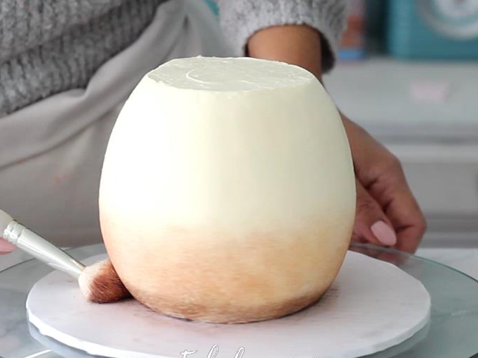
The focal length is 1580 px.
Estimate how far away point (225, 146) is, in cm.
88.9
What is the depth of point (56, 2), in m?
1.235
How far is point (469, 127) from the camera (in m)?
2.020
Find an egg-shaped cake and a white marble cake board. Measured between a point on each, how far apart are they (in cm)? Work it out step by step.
Egg-shaped cake: at (228, 189), depth ≈ 88.7 cm
White marble cake board: at (299, 335), depth ≈ 89.0 cm
Offset in the image plane ≈ 9.2 cm
Depth offset = 89.0 − 88.7 = 0.3 cm
Total distance = √(offset in the image plane² + depth offset²) = √(9.2² + 0.3²) = 9.2 cm
